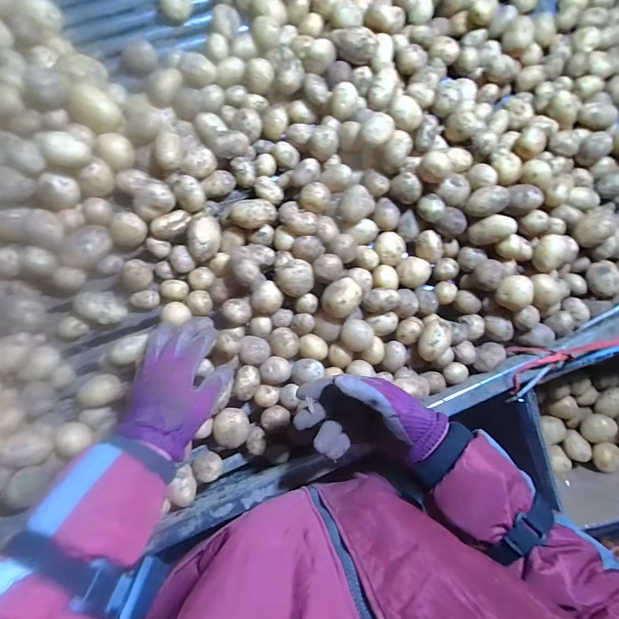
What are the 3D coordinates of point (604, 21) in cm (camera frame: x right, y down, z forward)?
(48.0, -46.8, 59.6)

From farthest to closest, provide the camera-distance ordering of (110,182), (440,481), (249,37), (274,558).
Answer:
(249,37) > (110,182) > (440,481) > (274,558)

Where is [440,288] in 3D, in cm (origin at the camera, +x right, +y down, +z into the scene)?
(19.8, -3.2, 55.4)

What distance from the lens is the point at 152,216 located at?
1.635 ft

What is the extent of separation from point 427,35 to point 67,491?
71.5cm

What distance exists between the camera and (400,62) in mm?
552

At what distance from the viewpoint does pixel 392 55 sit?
0.542 metres

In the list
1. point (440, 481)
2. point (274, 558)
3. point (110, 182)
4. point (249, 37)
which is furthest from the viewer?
point (249, 37)

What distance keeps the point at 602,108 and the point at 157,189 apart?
67.1cm

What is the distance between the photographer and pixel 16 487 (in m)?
0.425

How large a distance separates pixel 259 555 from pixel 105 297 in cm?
38.0

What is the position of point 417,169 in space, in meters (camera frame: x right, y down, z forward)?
(0.147, -0.191, 0.497)

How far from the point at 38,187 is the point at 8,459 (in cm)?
32.4

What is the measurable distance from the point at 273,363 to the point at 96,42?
553 mm

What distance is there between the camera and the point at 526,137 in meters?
0.545

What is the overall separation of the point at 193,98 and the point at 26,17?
9.14 inches

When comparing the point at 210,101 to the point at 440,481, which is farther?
the point at 210,101

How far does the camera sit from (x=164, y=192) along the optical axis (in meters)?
0.486

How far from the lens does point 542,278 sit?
0.527 meters

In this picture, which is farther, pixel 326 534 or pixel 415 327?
pixel 415 327

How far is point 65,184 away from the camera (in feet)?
1.528

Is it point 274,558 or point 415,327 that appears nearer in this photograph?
point 274,558

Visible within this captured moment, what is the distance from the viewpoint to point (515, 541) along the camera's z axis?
12.97 inches
